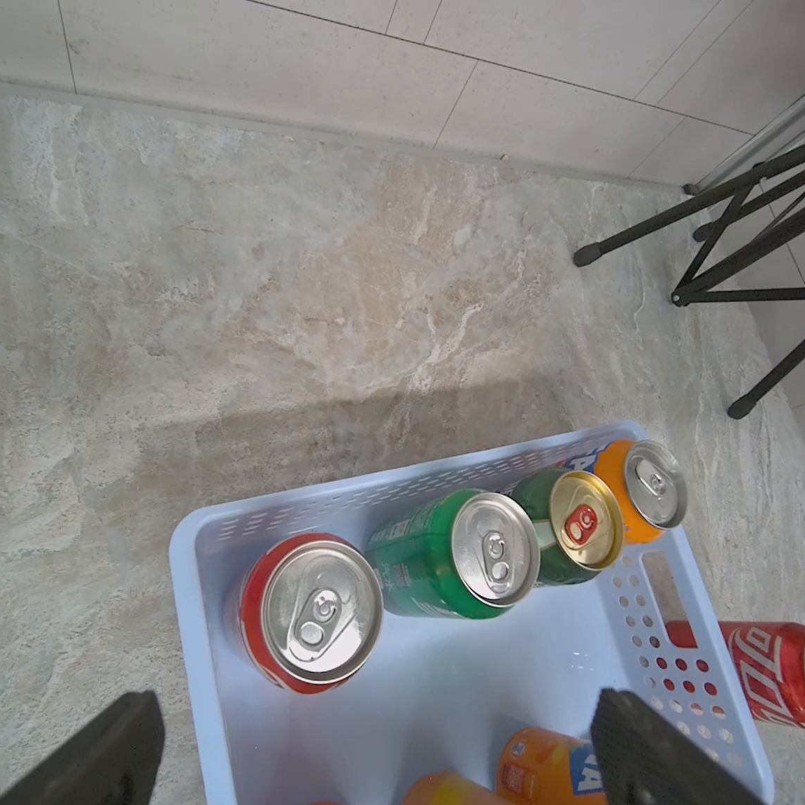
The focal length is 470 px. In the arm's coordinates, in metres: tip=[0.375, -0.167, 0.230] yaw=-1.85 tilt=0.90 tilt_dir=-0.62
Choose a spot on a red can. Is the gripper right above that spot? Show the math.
Red can: pixel (312, 614)
Spot straight below the gripper: (279, 669)
Gap right in the image ≈ 0.012 m
Gap up in the image ≈ 0.019 m
Image right, in the arm's axes = (cos(yaw), sin(yaw)) = (cos(-1.85), sin(-1.85)) = (-0.276, -0.961)
Image up, in the arm's axes = (-sin(yaw), cos(yaw)) = (0.961, -0.276)
Move = gap right * image right + gap up * image up = 0.012 * (-0.276, -0.961) + 0.019 * (0.961, -0.276) = (0.015, -0.017) m
Target = tip + move = (0.375, -0.167) + (0.015, -0.017) = (0.390, -0.184) m
Distance to move = sqrt(0.015^2 + (-0.017)^2) = 0.023 m
Lined up (within 0.02 m)? 0.023 >= 0.02, so no
